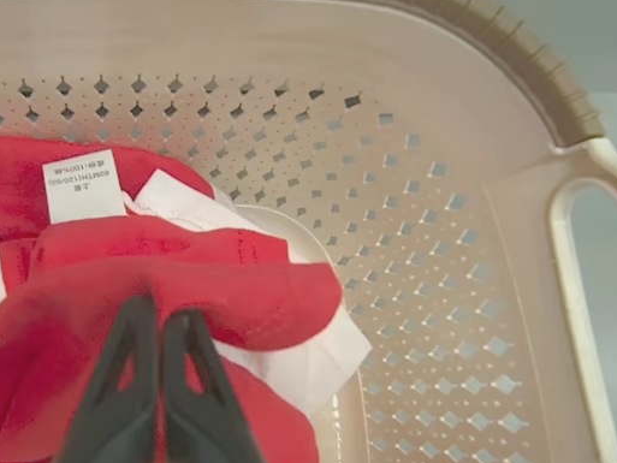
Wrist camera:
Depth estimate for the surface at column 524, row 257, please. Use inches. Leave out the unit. 6.0
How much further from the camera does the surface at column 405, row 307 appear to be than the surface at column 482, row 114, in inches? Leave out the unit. 1.1
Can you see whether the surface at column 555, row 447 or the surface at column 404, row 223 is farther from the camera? surface at column 404, row 223
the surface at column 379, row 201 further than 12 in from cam Nope.
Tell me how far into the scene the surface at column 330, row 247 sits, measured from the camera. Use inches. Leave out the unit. 8.2
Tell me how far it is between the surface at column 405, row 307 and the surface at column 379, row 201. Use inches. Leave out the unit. 1.3
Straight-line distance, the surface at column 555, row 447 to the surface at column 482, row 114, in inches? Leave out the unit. 3.1
